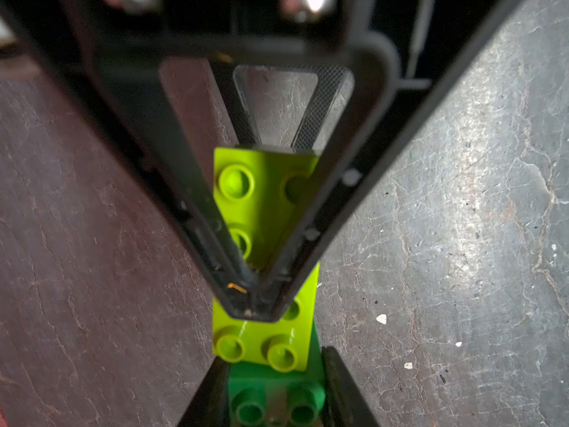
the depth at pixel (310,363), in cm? 8.3cm
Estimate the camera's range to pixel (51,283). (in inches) 10.4in
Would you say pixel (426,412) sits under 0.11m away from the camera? no
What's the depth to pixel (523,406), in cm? 22.7cm
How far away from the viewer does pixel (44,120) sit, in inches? 8.7in
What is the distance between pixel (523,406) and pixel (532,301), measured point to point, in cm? 9.4cm
